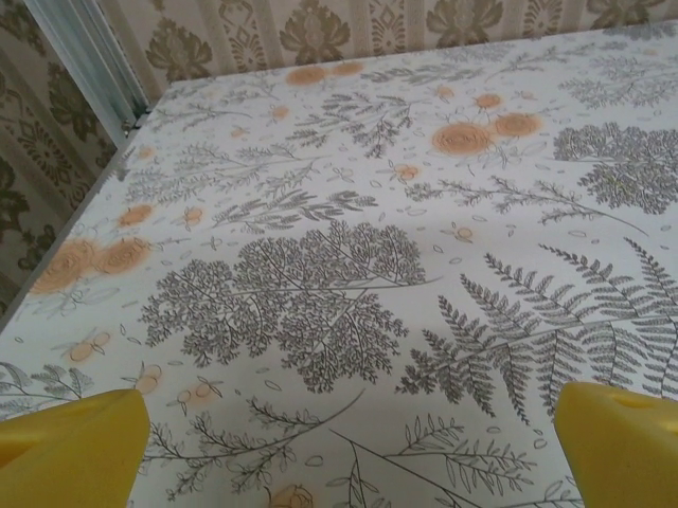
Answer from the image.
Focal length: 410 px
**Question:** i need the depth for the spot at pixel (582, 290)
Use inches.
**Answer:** 7.8 inches.

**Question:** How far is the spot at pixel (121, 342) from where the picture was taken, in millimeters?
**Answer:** 217 millimeters.

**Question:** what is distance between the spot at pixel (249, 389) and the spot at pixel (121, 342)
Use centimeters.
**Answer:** 8.1 centimeters.

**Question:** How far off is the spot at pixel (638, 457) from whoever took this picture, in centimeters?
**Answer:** 6.9 centimeters.

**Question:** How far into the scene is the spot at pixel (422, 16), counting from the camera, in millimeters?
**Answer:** 384 millimeters.

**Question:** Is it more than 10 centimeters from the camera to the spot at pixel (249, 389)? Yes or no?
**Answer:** Yes.

